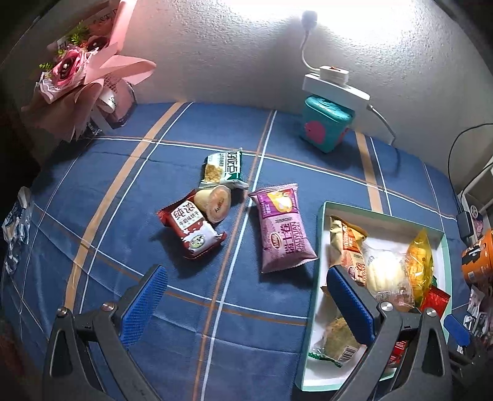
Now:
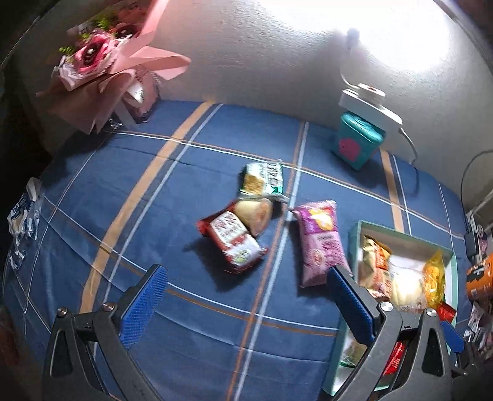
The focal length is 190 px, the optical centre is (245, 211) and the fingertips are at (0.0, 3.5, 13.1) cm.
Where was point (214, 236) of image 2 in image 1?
[173, 225]
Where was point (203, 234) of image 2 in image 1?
[164, 224]
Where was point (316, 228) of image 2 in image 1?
[274, 210]
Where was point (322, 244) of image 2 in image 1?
[280, 227]
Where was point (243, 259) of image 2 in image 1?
[199, 245]
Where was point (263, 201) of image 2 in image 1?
[218, 187]
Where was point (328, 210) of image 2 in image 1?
[289, 192]
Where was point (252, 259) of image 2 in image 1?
[208, 245]
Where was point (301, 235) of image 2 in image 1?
[260, 219]
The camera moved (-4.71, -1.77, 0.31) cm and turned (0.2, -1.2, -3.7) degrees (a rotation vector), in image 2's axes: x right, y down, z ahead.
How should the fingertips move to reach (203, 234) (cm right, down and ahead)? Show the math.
Match in image 1: (164, 224)
Lens distortion: too large to triangulate
Depth by eye ~ 22.1 cm
Right of the camera ~ -5.0 cm
Down from the camera ~ 2.8 cm
Offset = (right, down, depth) - fingertips = (-5.0, 2.8, 22.1) - (0.0, 3.5, 13.1) = (-5.0, -0.7, 9.0) cm
Between the fingers? no
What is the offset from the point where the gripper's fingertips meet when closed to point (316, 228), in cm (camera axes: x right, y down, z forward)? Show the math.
Match in image 1: (274, 210)
Lens distortion: too large to triangulate
Depth by eye ~ 21.4 cm
Right of the camera ~ 8.4 cm
Down from the camera ~ 2.0 cm
Offset = (right, down, depth) - fingertips = (8.4, 2.0, 21.4) - (0.0, 3.5, 13.1) = (8.4, -1.5, 8.3) cm
Between the fingers? no
